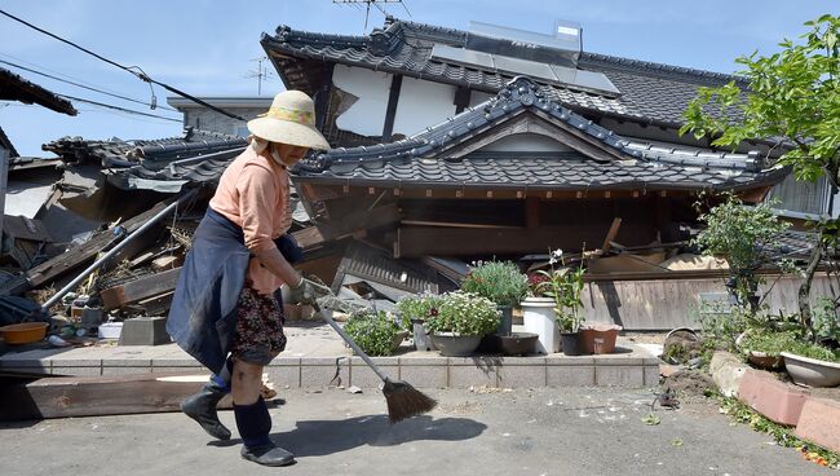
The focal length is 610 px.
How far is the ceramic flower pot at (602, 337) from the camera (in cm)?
538.7
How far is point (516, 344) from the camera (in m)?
5.258
